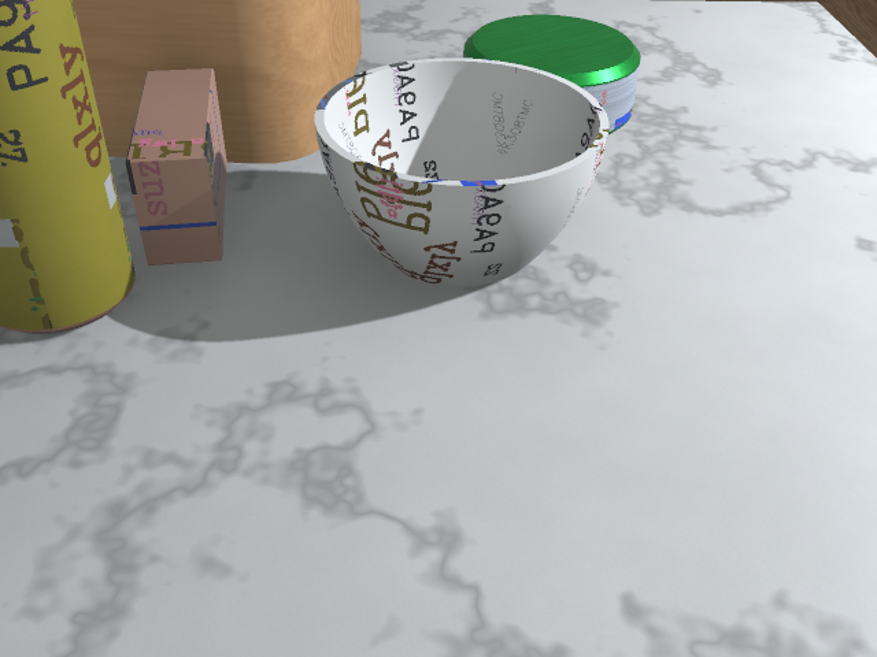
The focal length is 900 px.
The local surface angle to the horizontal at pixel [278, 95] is 90 degrees.
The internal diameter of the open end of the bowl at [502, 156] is 9.9 cm.
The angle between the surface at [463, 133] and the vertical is 23 degrees.
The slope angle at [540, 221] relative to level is 73 degrees.
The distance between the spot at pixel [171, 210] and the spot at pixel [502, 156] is 13.5 cm.
